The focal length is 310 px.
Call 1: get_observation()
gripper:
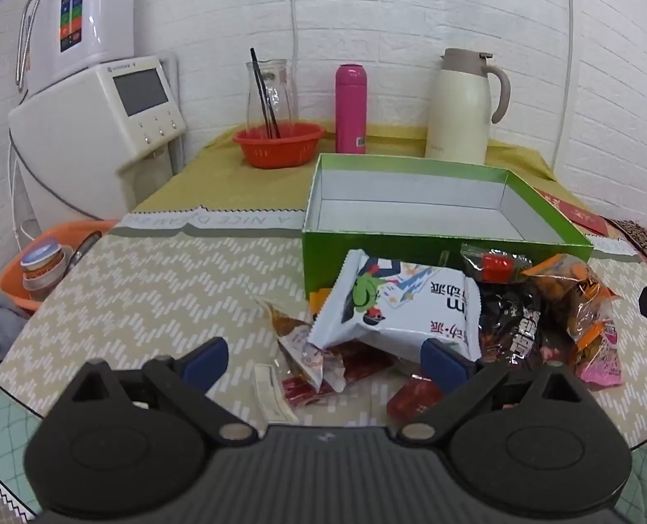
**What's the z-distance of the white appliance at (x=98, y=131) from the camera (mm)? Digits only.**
445

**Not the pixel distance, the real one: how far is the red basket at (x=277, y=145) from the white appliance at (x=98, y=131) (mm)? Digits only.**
367

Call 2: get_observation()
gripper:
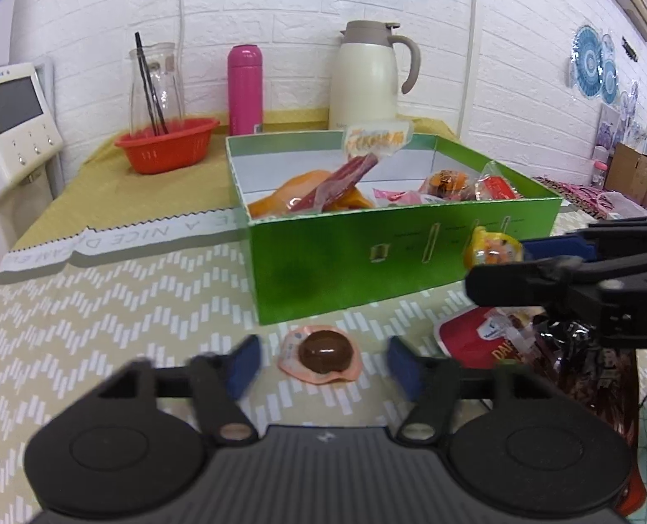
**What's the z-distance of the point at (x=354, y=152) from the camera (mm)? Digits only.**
224

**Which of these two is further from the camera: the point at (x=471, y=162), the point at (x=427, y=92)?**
point at (x=427, y=92)

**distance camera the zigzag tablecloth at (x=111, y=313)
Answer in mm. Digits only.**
177

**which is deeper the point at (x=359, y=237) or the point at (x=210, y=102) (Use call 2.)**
point at (x=210, y=102)

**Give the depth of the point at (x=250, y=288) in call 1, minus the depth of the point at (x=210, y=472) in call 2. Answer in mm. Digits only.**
238

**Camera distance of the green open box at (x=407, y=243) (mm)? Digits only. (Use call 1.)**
224

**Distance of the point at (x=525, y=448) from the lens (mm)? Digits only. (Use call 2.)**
43

